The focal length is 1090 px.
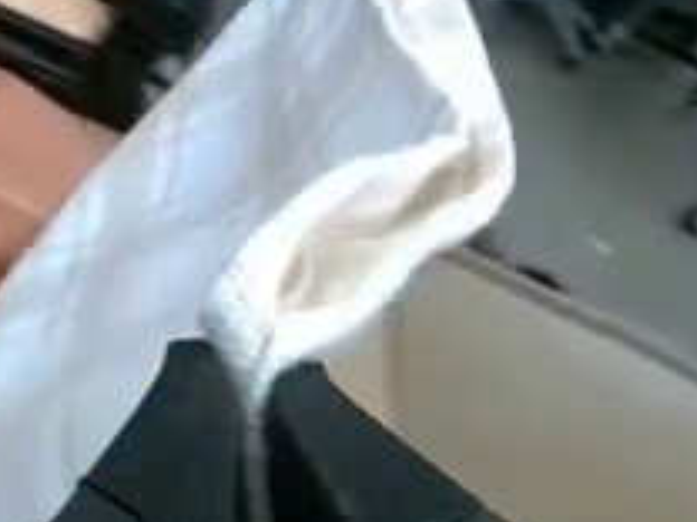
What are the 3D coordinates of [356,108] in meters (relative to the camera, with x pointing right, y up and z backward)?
(0.000, 0.018, -0.129)

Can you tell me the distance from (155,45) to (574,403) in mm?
386

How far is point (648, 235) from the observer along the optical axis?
3.414m

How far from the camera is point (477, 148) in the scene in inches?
5.01

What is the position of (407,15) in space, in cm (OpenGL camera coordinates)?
(0.6, 2.9, -12.8)

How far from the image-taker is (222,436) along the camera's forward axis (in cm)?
8.5

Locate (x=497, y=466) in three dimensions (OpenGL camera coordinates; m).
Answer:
(0.079, -0.115, -0.639)

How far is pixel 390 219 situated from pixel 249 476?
43 millimetres

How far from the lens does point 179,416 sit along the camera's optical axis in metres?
0.088

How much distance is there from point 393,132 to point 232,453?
5.6 centimetres

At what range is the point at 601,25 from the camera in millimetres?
4003

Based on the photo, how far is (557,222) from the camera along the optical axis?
3.152m

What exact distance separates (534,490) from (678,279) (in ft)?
9.116

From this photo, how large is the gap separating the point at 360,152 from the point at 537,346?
0.488 meters

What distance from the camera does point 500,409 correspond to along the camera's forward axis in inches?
24.36

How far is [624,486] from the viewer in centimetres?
65.8

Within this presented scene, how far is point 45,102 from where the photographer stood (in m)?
0.747

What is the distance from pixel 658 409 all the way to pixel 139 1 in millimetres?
425
